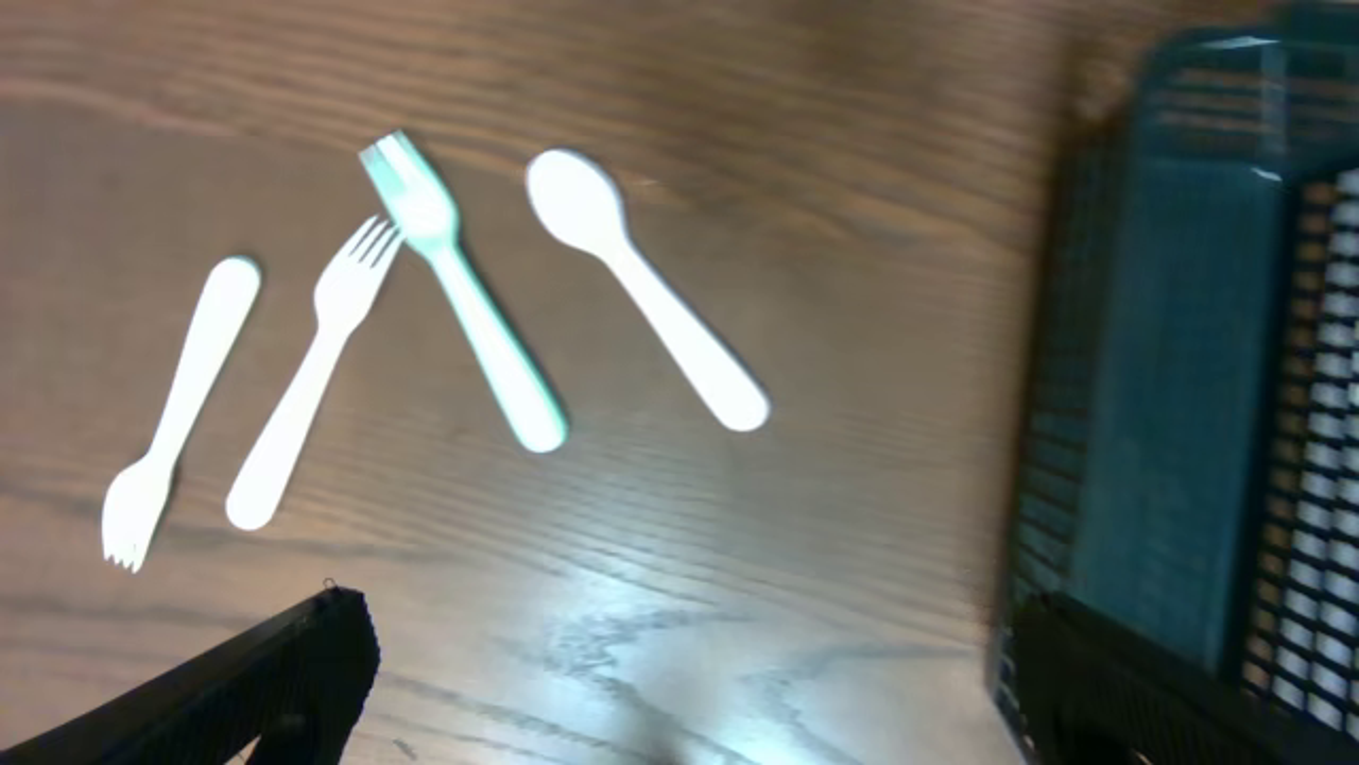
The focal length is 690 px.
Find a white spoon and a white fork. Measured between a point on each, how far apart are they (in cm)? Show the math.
White spoon: at (574, 192), depth ≈ 32.0 cm
White fork: at (355, 273), depth ≈ 32.3 cm
Gap across the image ≈ 11.0 cm
Depth gap = 32.3 - 32.0 = 0.3 cm
Total distance = sqrt(gap across the image^2 + depth gap^2) = sqrt(11.0^2 + 0.3^2) = 11.0 cm
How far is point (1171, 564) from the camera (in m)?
0.314
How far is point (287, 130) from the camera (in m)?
0.326
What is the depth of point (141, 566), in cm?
33.5
